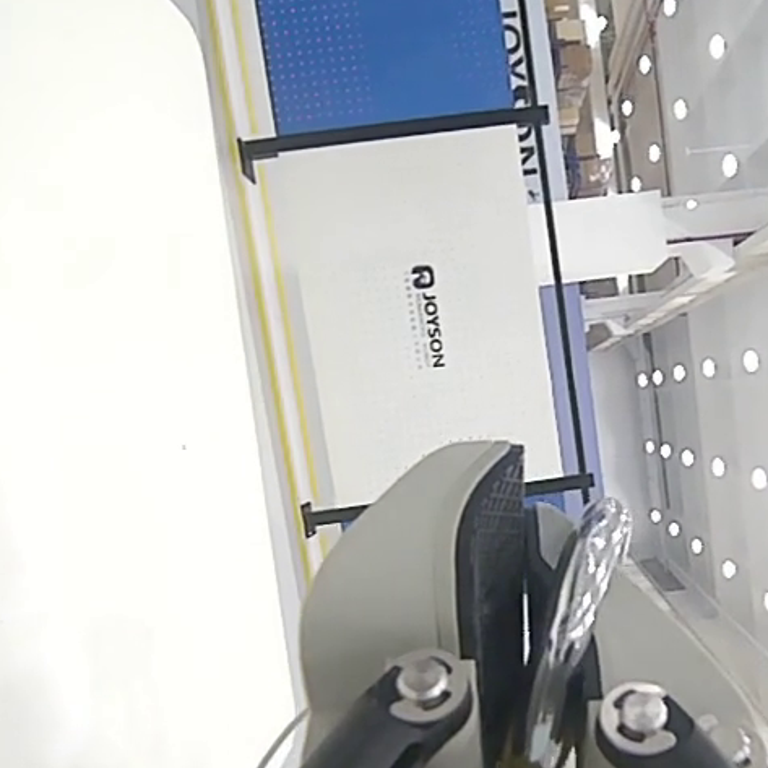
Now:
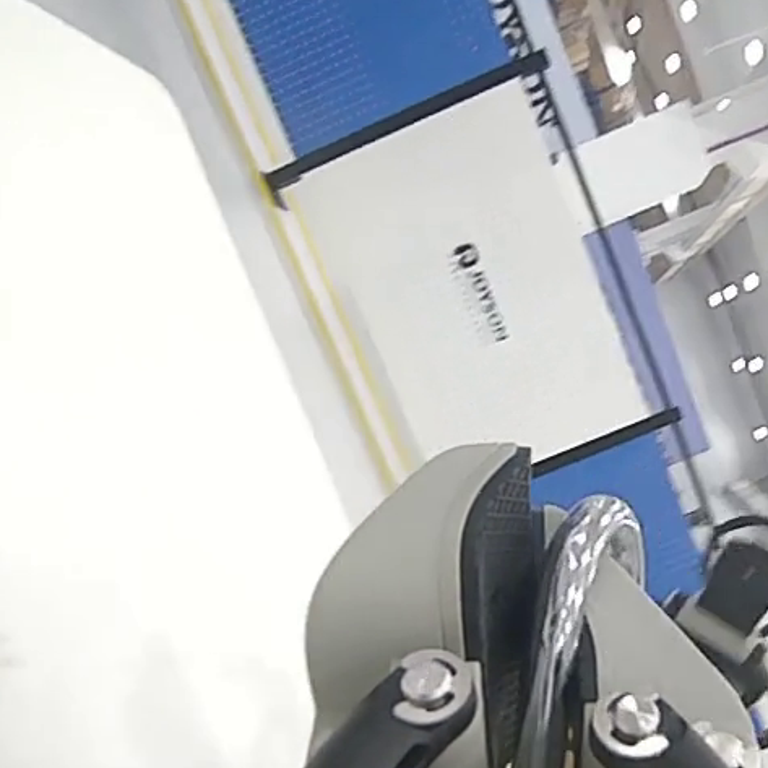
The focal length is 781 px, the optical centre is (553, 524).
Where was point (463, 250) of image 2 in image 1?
[421, 271]
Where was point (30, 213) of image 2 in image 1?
[44, 125]
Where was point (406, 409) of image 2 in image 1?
[323, 409]
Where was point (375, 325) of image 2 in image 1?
[314, 319]
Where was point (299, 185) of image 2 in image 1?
[273, 162]
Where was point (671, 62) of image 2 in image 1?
[653, 151]
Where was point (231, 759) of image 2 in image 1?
[108, 741]
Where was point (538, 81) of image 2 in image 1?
[531, 133]
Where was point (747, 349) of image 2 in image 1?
[660, 435]
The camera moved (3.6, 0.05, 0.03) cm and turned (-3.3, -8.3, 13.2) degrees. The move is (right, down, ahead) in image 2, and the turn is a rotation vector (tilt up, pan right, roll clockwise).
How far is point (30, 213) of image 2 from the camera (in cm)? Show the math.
In image 1: (44, 125)
Lens distortion: too large to triangulate
Estimated depth ≈ 37.7 cm
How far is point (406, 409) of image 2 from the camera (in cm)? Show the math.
In image 1: (323, 409)
Lens distortion: small
Without the rotation = (323, 409) rotated by (3.3, 8.3, -13.2) degrees = (415, 409)
Shift in x = 415 - 406 = 9 px, too small to triangulate
Estimated depth ≈ 288.7 cm
